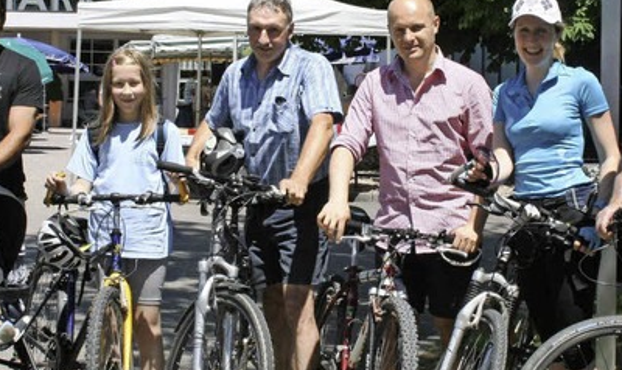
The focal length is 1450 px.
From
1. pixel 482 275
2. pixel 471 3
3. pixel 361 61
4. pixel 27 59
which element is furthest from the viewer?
pixel 361 61

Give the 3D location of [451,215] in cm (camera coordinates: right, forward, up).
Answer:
(58, 599, -12)

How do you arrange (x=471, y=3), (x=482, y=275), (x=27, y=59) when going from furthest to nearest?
(x=471, y=3), (x=27, y=59), (x=482, y=275)

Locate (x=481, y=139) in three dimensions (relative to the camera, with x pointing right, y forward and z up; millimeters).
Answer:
(712, 6098, 192)

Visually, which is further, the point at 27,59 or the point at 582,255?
the point at 27,59

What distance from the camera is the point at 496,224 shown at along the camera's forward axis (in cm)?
1688

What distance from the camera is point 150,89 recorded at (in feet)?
21.9

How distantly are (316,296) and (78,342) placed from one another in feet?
3.71

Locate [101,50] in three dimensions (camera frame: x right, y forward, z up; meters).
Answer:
(-8.34, 57.68, 5.36)

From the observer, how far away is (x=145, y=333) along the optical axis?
653 cm

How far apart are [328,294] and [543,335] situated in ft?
3.30

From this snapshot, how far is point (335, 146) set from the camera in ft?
19.7

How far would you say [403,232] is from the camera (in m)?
5.55

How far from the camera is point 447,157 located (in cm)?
600

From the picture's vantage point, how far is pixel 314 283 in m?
6.43

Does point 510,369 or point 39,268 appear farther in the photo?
point 39,268

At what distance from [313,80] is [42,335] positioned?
69.0 inches

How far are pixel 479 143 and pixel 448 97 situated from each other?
26cm

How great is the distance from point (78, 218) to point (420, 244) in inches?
70.6

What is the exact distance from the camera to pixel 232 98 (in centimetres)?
663

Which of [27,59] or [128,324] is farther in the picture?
[27,59]

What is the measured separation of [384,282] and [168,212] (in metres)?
1.46

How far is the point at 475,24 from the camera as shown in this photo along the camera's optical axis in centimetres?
2372
